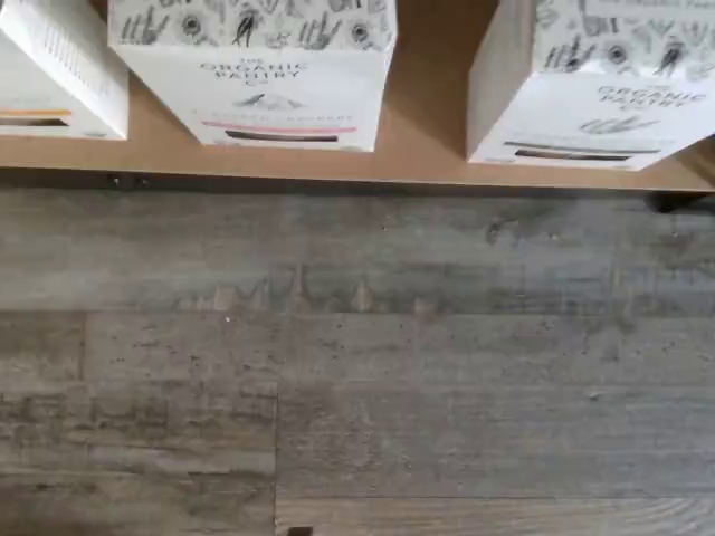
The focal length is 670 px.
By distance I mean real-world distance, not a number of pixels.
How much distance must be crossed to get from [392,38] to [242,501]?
1.217 feet

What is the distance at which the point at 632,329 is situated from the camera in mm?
538

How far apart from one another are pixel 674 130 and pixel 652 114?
34mm

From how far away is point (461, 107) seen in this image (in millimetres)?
473

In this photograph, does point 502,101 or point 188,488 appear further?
point 188,488

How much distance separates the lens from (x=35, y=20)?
0.317m

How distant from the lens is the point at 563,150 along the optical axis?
41.7cm

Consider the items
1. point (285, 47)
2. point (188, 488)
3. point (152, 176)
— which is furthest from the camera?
point (188, 488)

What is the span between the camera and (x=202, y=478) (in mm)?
520

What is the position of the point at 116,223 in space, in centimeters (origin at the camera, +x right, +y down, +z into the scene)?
(-19.7, -4.4, 53.3)

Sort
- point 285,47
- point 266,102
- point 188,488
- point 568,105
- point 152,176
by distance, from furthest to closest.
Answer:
point 188,488
point 152,176
point 266,102
point 568,105
point 285,47

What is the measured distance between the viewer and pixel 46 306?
0.527 meters

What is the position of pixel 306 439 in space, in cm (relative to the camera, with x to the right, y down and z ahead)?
(-4.7, 12.4, 52.4)

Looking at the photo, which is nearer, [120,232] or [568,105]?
[568,105]

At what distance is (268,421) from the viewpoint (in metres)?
0.524

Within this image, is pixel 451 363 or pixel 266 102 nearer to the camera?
pixel 266 102

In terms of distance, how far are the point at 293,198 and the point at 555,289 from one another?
0.222 meters

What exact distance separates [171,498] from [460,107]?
36.3 cm

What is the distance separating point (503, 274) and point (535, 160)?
0.118 m

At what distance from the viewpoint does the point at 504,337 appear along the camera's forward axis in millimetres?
534

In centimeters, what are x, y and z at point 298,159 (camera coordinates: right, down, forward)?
(-4.8, -8.4, 46.8)

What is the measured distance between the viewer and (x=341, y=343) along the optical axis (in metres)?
0.530

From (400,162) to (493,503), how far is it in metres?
0.271
